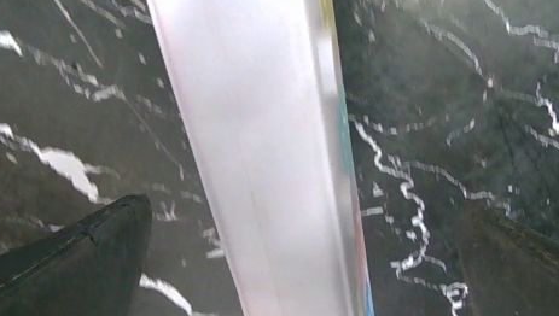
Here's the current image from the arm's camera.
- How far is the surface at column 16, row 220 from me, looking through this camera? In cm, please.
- From the viewpoint of this photo, the surface at column 16, row 220 is 22.2 centimeters away.
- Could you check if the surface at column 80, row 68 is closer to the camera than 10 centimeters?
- no
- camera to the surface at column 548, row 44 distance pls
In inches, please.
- The camera sees the surface at column 548, row 44 at a depth of 7.1 inches.
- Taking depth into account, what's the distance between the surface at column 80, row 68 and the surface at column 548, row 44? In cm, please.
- A string stretched from the surface at column 80, row 68 to the surface at column 548, row 44 would measure 16.7 centimeters.
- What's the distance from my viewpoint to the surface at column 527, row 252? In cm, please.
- The surface at column 527, row 252 sits 9.8 centimeters from the camera.
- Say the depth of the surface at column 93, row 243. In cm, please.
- The distance from the camera to the surface at column 93, row 243 is 11.6 centimeters.
